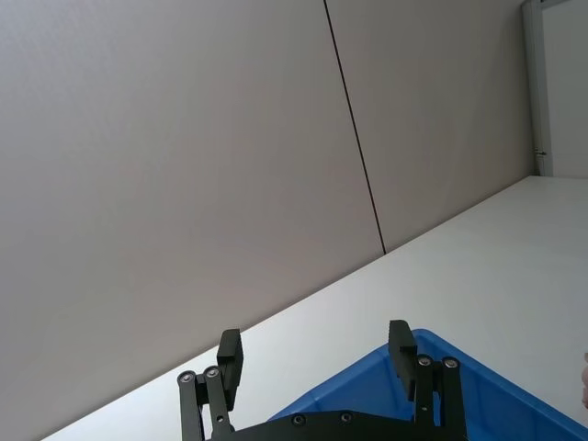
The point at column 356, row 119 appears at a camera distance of 598 millimeters.
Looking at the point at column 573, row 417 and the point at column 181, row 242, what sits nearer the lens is the point at column 573, row 417.
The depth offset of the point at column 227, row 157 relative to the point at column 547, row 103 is -204 millimeters.
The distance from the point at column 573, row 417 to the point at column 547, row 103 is 635 millimeters.
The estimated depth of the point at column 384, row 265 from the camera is 623 millimeters.
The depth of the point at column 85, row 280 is 456 millimeters.
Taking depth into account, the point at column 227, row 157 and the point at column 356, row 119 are 228 millimeters apart.
